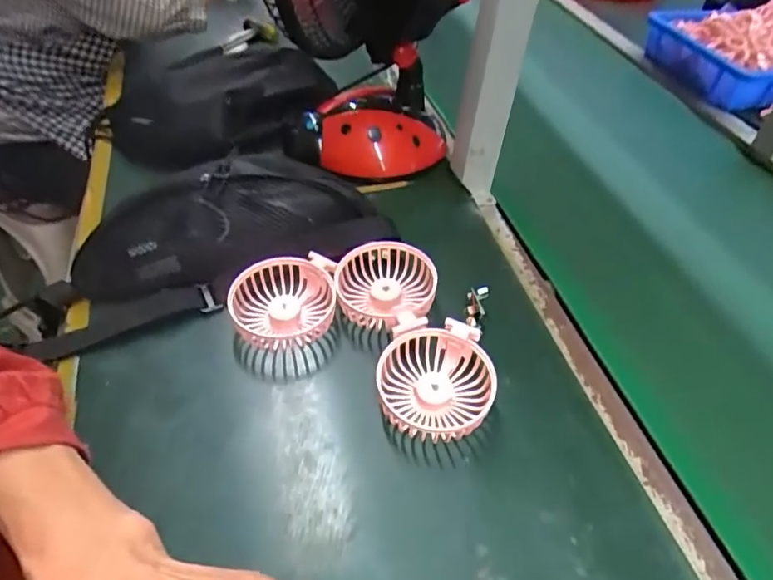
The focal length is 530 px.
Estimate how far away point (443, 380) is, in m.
0.398
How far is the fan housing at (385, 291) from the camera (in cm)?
47.7
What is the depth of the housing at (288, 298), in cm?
46.6
